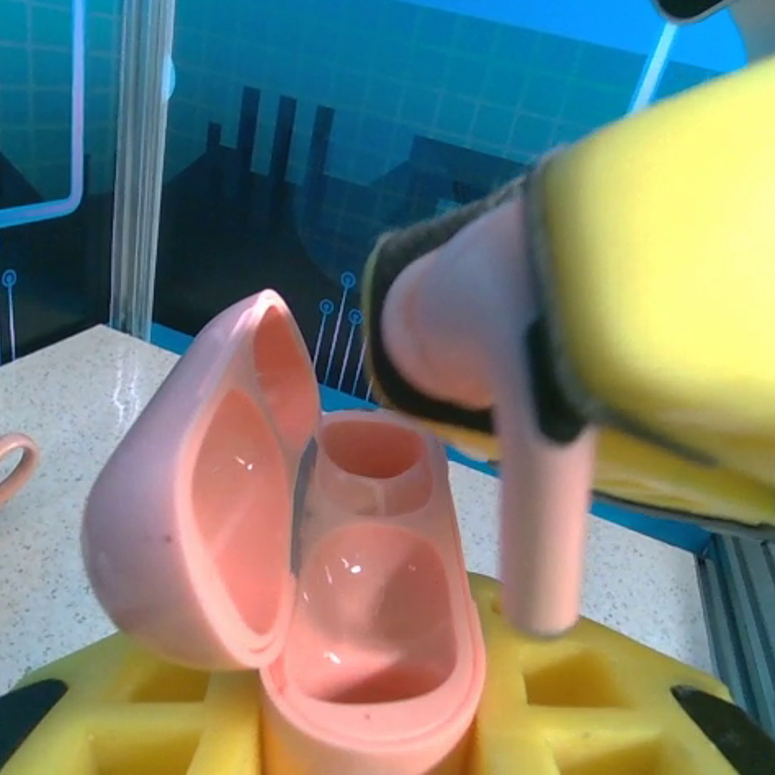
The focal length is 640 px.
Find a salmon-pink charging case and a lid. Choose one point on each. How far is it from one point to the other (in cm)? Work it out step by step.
Salmon-pink charging case: at (350, 612), depth ≈ 6.8 cm
Lid: at (249, 427), depth ≈ 7.4 cm
Difference in the image plane ≈ 2.3 cm
Depth difference = 7.4 - 6.8 = 0.6 cm
Total distance = √(difference in the image plane² + depth difference²) = √(2.3² + 0.6²) = 2.4 cm
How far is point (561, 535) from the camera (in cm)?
4.3
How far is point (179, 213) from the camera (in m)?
0.753
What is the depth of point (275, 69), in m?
0.652
